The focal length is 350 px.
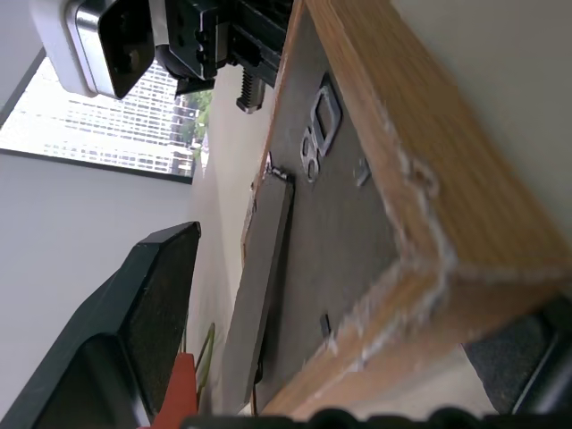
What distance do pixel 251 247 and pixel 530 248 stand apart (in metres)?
0.099

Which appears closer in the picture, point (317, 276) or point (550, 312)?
point (550, 312)

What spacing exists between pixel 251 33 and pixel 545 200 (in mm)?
138

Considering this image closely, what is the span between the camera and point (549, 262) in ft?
0.211

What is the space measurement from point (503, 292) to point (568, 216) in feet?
0.076

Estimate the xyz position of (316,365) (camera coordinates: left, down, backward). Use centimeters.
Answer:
(-0.8, 4.0, -9.4)

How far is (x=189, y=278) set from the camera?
9.5 cm

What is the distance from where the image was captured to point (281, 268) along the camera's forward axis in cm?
13.0

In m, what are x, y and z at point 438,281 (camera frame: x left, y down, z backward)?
(-0.028, 0.012, -0.065)

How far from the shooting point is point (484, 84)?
3.36 inches

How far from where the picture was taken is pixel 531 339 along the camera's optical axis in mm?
63

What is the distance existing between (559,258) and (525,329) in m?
0.015

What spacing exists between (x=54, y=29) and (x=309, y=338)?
0.141 meters

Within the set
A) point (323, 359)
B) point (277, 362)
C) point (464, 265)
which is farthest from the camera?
point (277, 362)

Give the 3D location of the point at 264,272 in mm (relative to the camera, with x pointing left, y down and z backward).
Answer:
(8, 21, -131)

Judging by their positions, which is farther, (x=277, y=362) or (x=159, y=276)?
(x=277, y=362)

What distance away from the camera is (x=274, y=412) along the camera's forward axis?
0.381 ft

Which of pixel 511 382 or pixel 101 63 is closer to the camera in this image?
pixel 511 382

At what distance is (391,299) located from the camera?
7.2cm

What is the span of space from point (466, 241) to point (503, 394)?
3.3cm

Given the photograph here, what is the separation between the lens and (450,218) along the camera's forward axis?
6.6 cm

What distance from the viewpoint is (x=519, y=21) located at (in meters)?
0.084

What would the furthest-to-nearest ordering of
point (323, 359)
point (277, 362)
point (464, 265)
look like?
point (277, 362) > point (323, 359) > point (464, 265)
